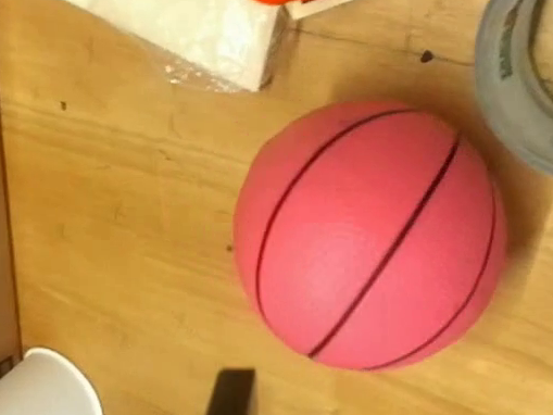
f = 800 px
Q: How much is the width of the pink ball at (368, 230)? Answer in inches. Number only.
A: 4.4
